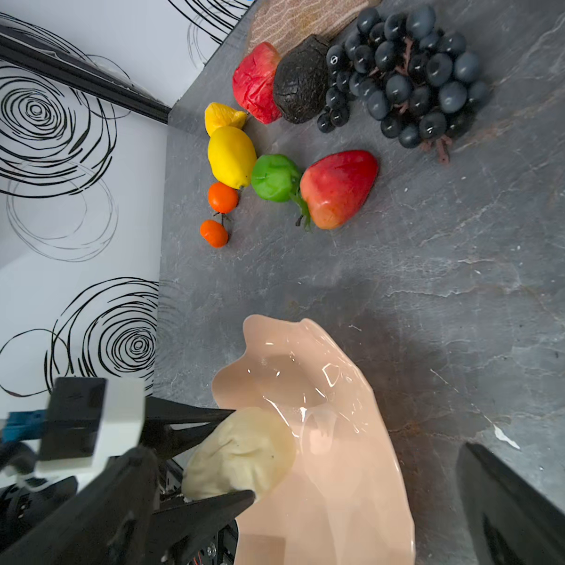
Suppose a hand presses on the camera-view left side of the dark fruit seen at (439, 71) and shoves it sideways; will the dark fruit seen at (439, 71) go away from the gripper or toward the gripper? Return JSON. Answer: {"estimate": "away from the gripper"}
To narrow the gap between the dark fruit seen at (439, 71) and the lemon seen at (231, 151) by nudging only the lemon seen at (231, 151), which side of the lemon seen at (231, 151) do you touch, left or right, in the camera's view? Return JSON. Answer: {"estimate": "left"}
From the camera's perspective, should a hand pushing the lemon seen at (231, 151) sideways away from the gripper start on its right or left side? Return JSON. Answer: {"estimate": "right"}
